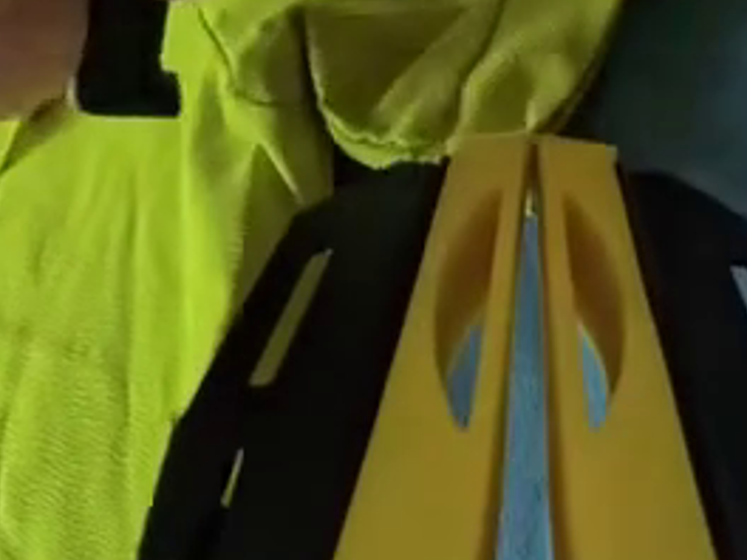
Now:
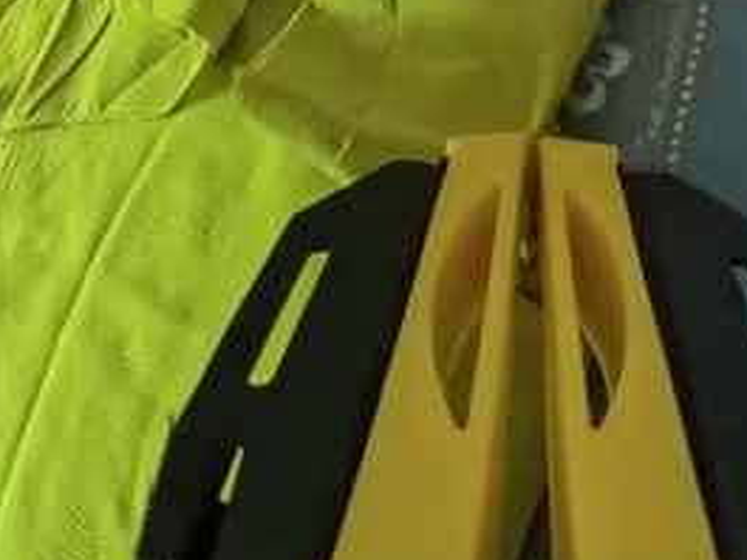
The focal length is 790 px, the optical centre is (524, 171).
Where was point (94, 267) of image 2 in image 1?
out of view
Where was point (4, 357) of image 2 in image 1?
out of view
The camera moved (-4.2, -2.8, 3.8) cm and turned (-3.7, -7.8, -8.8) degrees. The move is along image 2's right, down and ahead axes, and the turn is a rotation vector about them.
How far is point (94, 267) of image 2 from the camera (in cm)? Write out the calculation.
In image 1: out of view, so can't triangulate
Depth by eye ~ 25.7 cm
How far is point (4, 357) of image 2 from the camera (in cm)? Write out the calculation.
In image 1: out of view, so can't triangulate
Depth by eye ~ 25.7 cm
